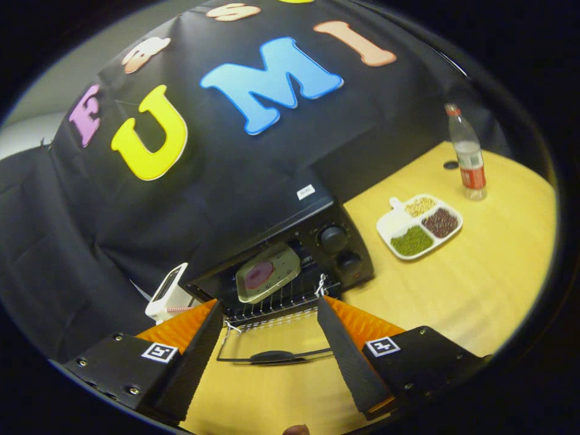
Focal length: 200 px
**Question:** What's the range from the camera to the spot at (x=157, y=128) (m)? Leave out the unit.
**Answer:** 0.490

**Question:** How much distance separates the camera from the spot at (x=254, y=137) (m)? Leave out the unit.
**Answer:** 0.531

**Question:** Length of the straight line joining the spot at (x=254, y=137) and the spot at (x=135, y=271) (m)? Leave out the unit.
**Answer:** 0.995

